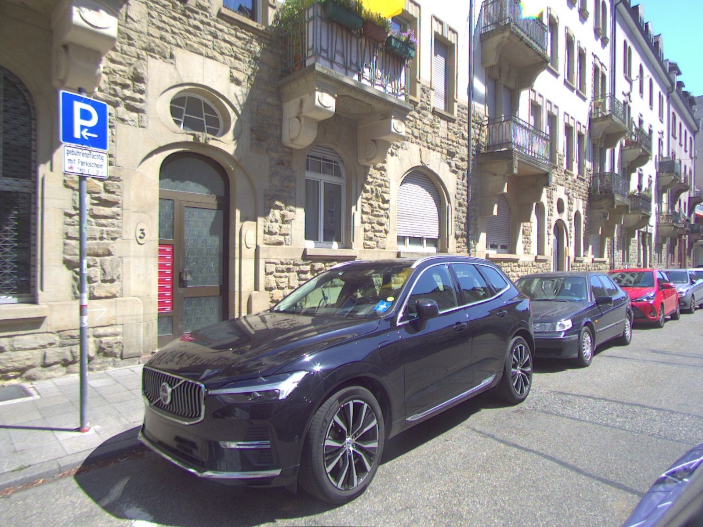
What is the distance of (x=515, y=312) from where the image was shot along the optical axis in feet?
15.6

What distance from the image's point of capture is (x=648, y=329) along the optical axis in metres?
10.7

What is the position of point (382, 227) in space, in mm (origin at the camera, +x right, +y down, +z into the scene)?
(693, -777, 9862)

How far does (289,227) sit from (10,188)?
416 cm

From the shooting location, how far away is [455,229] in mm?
12210

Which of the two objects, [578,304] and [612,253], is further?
[612,253]

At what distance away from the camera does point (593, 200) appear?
69.2 ft

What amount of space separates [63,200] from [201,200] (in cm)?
202

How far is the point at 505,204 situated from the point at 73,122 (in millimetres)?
13782

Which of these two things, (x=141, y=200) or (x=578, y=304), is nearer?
(x=141, y=200)

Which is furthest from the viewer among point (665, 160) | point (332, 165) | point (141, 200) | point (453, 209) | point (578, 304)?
point (665, 160)

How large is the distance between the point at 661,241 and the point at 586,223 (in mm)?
17154

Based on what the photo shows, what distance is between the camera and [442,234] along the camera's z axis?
1207 cm

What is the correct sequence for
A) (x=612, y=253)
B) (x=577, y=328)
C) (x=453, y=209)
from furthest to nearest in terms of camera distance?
(x=612, y=253) → (x=453, y=209) → (x=577, y=328)

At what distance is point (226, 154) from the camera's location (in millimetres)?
7035

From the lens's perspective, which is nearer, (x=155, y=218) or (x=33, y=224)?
(x=33, y=224)

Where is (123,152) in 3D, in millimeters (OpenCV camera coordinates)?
(-3131, -1465, 5792)

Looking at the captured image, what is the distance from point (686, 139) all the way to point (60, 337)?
51408 mm

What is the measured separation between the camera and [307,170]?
8557 mm

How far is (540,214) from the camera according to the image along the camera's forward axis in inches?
672

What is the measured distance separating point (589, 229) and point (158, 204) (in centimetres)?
2000

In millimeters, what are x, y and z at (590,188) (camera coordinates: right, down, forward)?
(10940, -3324, 20729)

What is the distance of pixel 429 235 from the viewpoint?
11.7 meters
